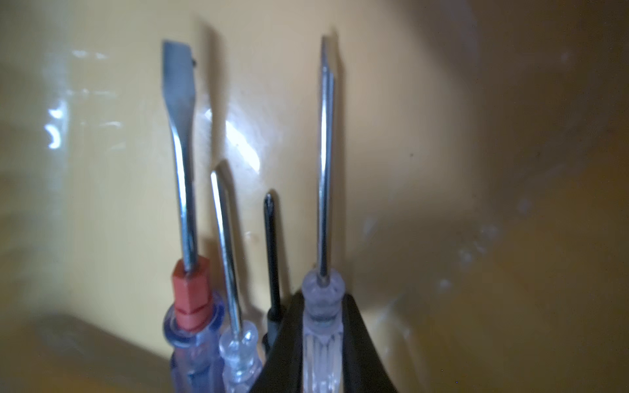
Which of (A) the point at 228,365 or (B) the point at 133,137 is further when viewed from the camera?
(A) the point at 228,365

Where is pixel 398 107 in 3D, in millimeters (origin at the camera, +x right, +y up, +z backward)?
(28, 26, -73)

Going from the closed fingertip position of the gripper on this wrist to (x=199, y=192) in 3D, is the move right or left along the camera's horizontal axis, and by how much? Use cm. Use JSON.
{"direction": "left", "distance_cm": 4.3}

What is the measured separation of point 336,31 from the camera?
0.210 feet

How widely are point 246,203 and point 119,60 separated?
57mm

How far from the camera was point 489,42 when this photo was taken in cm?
6.5

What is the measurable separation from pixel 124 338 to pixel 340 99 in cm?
14.3

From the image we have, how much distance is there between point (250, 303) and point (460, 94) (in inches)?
4.49

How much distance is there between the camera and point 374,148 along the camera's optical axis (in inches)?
3.12

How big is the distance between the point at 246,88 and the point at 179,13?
25 mm

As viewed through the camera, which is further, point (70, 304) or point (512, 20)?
point (70, 304)

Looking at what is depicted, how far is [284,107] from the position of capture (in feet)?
0.236

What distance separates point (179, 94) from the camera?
0.063 meters

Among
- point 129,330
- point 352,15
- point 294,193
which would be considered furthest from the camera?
point 129,330

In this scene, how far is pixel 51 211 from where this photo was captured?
0.082 m

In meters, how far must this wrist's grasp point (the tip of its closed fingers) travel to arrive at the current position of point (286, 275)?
0.020

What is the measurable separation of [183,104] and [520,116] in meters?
0.107

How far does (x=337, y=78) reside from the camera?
0.225 ft

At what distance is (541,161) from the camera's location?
0.078 m

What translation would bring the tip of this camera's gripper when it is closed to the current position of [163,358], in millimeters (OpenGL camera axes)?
(-78, -30, -18)

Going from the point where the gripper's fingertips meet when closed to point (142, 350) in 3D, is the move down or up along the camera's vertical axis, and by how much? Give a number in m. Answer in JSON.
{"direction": "down", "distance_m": 0.025}

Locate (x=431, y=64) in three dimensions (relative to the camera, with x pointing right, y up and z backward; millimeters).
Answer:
(36, 36, -67)

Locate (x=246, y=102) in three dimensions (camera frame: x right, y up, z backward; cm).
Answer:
(-2.2, 2.7, -7.1)

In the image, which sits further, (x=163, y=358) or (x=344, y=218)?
(x=163, y=358)

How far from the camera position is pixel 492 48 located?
0.214 feet

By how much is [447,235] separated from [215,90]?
0.328 ft

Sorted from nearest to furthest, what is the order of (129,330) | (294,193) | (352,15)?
(352,15), (294,193), (129,330)
